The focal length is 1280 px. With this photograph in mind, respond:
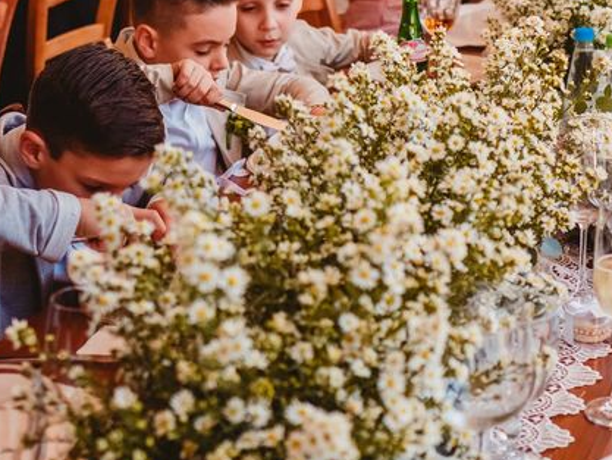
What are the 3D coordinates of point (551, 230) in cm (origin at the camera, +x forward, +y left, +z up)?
(154, -30, 0)

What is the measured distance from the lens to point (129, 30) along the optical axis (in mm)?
2846

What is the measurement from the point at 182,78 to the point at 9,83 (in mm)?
1636

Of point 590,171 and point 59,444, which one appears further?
point 590,171

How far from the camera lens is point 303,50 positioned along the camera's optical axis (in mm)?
3468

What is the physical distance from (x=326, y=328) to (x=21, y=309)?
114cm

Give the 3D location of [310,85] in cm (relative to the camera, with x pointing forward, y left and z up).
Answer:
(281, -1, 32)

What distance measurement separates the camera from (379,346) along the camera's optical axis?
3.42 ft

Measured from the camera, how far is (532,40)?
2049 millimetres

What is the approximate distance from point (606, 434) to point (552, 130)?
428 millimetres

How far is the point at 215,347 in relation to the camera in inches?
38.6

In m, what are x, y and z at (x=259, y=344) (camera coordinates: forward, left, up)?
(1.03, 0.04, -0.09)

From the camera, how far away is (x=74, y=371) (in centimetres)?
104

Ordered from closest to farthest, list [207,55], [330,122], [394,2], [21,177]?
[330,122]
[21,177]
[207,55]
[394,2]

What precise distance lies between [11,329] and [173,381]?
140mm

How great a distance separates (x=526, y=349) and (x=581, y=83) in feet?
3.64

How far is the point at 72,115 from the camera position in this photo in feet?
6.54

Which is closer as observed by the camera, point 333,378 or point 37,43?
point 333,378

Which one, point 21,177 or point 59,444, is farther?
point 21,177

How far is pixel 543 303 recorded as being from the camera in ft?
4.33

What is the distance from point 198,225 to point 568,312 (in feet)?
2.78

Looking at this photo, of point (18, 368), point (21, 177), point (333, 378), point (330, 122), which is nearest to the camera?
point (333, 378)

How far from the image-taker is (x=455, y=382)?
116 cm
